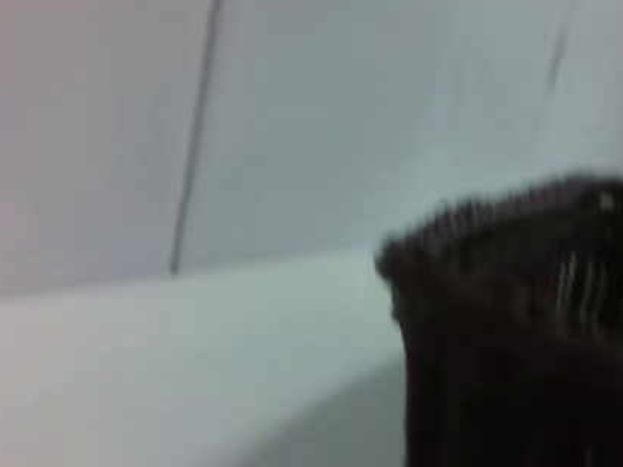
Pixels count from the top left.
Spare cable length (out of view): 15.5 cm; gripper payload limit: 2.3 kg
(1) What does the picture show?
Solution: A blurry close-up of a dark, woven-looking container on a white surface, with a pale panelled wall behind it.
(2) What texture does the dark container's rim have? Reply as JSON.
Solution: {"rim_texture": "bumpy, woven-looking"}
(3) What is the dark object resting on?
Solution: a white surface
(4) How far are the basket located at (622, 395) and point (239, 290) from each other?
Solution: 29.8 centimetres.
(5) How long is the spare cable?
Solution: The spare cable is 15.5 cm long.
